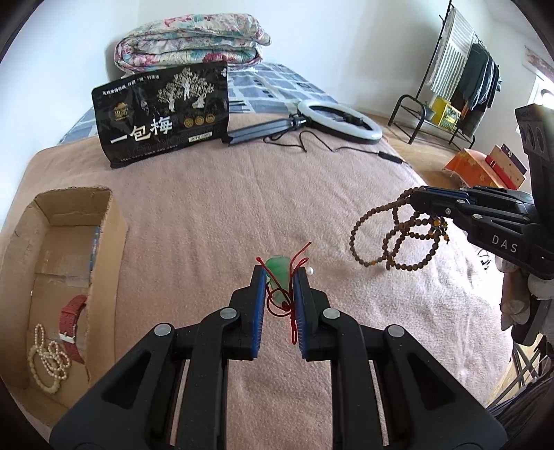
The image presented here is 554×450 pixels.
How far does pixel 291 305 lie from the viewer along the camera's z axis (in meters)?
0.115

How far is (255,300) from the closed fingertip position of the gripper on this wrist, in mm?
44

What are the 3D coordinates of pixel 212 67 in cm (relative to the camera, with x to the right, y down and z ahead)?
(-10.9, -24.9, 27.7)

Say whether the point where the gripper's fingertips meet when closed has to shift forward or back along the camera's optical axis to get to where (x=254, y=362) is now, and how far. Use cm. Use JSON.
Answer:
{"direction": "forward", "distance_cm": 2.8}

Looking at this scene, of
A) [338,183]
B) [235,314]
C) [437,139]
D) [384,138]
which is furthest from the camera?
[437,139]

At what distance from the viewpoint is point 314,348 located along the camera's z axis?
65mm

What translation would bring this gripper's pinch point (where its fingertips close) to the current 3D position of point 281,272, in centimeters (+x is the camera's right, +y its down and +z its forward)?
(0.2, -0.3, -0.8)

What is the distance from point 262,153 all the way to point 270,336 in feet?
0.974

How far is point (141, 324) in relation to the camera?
0.156m

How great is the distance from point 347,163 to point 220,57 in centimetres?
84.2

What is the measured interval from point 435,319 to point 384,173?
30.8cm

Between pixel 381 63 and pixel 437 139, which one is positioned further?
pixel 437 139

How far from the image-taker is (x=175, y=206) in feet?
0.841

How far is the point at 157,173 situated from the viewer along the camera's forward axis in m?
0.292

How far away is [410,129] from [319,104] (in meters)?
1.702

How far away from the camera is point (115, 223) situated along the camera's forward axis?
17.8cm

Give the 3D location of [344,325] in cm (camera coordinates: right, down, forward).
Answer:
(2.5, 4.0, 7.0)

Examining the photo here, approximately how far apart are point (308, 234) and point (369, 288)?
0.336 ft

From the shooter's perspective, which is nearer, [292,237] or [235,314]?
[235,314]

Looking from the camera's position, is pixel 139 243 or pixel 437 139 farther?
pixel 437 139

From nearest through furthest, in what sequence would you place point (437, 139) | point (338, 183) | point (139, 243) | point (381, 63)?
point (139, 243) < point (338, 183) < point (381, 63) < point (437, 139)

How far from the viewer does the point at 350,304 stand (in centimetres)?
21.2

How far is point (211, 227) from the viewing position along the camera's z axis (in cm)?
24.7

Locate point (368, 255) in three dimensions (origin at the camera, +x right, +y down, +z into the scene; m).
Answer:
(0.119, 0.049, 0.258)

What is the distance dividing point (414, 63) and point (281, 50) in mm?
1345

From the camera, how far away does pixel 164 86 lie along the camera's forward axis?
0.833 ft

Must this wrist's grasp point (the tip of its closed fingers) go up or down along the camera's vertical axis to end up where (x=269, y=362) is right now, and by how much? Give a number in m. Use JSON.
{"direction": "down", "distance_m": 0.095}
